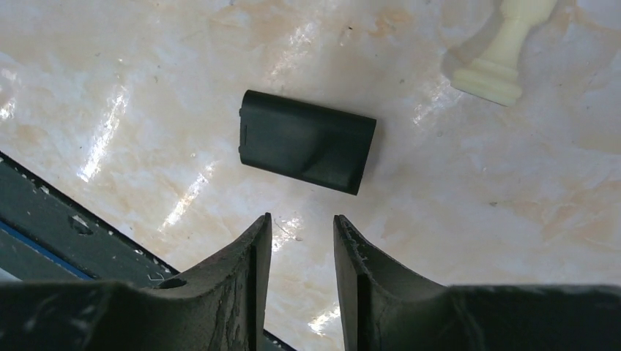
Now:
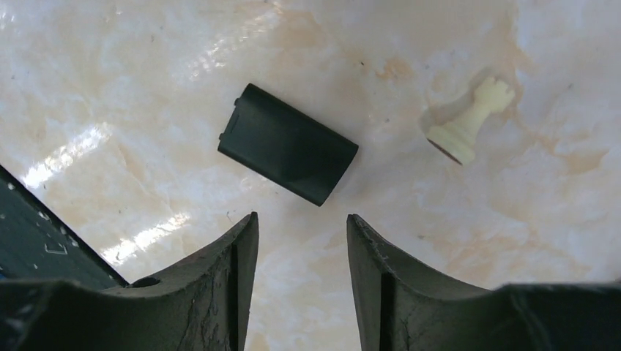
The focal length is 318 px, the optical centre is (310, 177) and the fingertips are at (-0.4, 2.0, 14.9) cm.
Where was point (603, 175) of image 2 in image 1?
out of view
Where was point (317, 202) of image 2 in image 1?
[352, 191]
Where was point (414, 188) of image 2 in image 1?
[464, 148]
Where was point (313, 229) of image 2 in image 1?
[363, 219]
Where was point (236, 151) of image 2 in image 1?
[258, 159]
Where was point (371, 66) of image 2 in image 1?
[361, 27]
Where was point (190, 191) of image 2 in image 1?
[235, 207]
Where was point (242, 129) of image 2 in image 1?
[254, 136]
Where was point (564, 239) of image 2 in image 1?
out of view
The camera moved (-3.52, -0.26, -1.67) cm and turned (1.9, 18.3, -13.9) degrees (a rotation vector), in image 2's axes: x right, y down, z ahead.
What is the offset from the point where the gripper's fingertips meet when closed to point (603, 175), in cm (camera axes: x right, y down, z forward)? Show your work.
Same point in image 1: out of view, so can't triangulate
Depth ~ 16.7 cm
Right of the camera ~ 15.6 cm
Down from the camera ~ -0.1 cm
Offset = (right, down, depth) - fingertips = (15.6, -0.1, 16.7) - (-0.4, 2.0, 14.9) = (16.0, -2.1, 1.8) cm
Would closing now pinch that exact spot? no
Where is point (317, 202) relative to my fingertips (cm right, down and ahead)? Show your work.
Same point in image 1: (352, 191)
Lens distortion: small
Without the rotation = (352, 191) rotated by (-1.9, -18.3, 13.9) degrees = (244, 199)
Parallax in x = 244 - 317 = -73 px
Pixels from centre = 244 - 310 = -66 px
Depth = (focal length * move right - pixels from centre * move ahead) / parallax = (318 * (-3.52) - (-66) * (-1.67)) / (-73) = (-1119.36 - 110.22) / (-73) = -1229.58 / (-73) = 16.8 cm
Right of the camera = (x - centre x) * depth / focal length = (317 - 310) * 16.8 / 318 = 0.4 cm
Down from the camera = (y - centre y) * depth / focal length = (202 - 177) * 16.8 / 318 = 1.3 cm
Offset = (right, down, depth) - fingertips = (0.4, 1.3, 16.8) - (-0.4, 2.0, 14.9) = (0.8, -0.7, 1.9) cm
Would closing now pinch that exact spot? no
